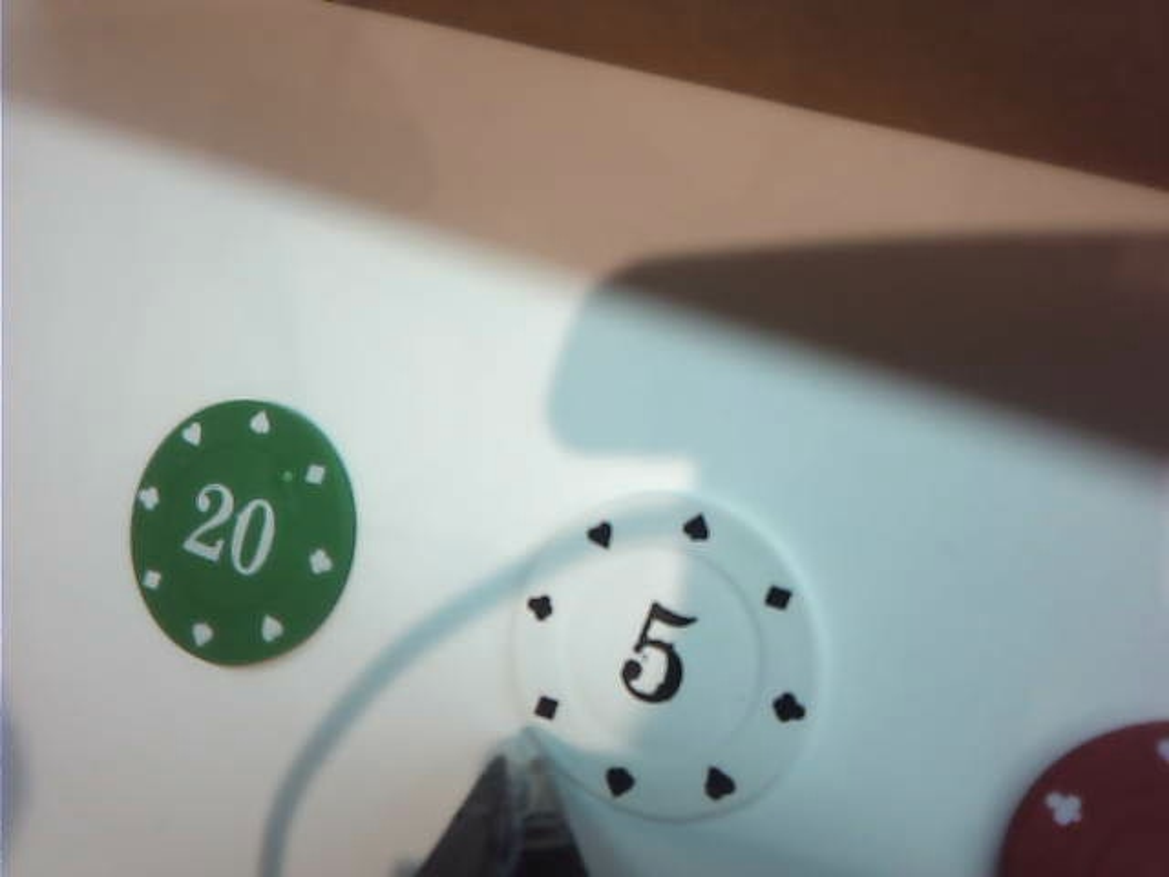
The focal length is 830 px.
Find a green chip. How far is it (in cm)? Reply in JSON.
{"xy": [245, 519], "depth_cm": 12.3}
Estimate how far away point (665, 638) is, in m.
0.103
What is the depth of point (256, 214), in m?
0.128
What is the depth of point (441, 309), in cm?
11.6
